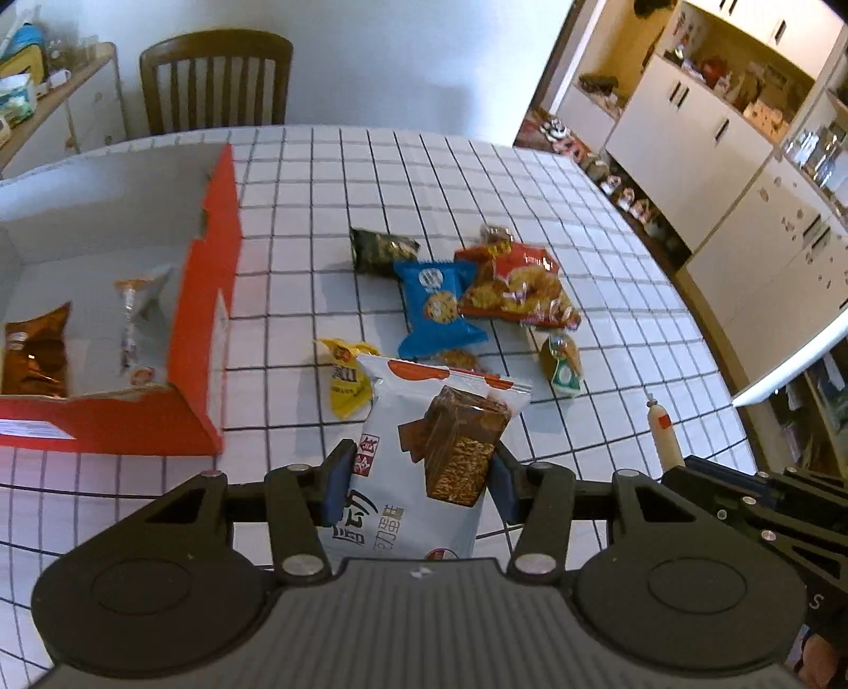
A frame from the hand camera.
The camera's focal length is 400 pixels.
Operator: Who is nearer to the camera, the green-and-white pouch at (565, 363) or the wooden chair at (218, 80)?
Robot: Looks like the green-and-white pouch.
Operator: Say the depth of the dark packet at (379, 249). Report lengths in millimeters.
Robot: The dark packet at (379, 249) sits about 319 millimeters away.
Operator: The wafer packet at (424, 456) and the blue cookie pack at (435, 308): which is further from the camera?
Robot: My answer is the blue cookie pack.
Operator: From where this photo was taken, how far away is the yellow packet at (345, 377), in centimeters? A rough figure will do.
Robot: Close to 26 centimeters.
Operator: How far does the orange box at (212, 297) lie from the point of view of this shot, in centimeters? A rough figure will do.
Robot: It's about 23 centimeters away.
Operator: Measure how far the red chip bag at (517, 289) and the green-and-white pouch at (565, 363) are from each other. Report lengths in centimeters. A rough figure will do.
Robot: Best guess: 7 centimeters.
